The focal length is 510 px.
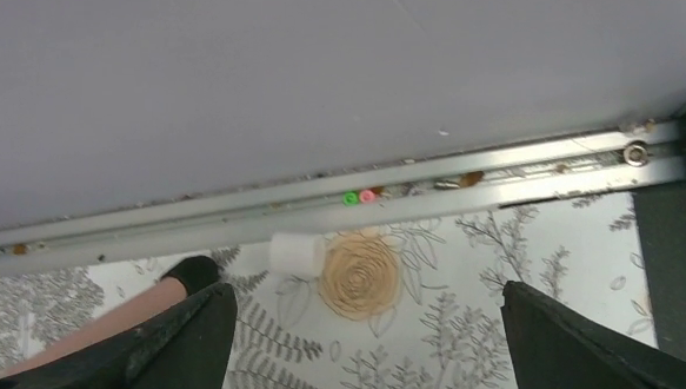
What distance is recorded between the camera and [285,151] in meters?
0.243

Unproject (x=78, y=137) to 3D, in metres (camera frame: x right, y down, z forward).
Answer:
(-0.102, -0.022, 0.204)

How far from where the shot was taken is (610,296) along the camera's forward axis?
20.6 centimetres

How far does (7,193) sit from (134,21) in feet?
0.555

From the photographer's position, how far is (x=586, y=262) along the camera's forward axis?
0.692 ft

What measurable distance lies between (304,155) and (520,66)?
0.355 feet

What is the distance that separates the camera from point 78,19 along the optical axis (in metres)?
0.133

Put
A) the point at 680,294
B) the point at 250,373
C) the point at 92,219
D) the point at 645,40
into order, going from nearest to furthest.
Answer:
the point at 645,40 → the point at 680,294 → the point at 250,373 → the point at 92,219

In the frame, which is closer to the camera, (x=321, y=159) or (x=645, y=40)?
(x=645, y=40)

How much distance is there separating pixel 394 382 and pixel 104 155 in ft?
0.528

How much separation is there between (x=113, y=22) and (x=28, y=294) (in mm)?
207

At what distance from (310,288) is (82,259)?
0.133 metres

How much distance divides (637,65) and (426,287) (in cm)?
12.3

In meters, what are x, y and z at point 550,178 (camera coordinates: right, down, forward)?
(0.105, -0.008, 0.252)

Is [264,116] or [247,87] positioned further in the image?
[264,116]

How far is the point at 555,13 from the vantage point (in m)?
0.152

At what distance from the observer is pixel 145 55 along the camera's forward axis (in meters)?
0.153

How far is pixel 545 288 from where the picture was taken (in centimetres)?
21.3

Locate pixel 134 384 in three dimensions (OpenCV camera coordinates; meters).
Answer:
(-0.036, 0.033, 0.088)

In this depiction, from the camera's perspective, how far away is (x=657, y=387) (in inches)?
2.75

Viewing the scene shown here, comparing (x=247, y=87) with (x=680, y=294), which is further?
(x=680, y=294)

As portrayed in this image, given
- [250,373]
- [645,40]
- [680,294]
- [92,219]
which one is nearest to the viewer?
[645,40]

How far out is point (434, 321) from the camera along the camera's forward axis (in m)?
0.223
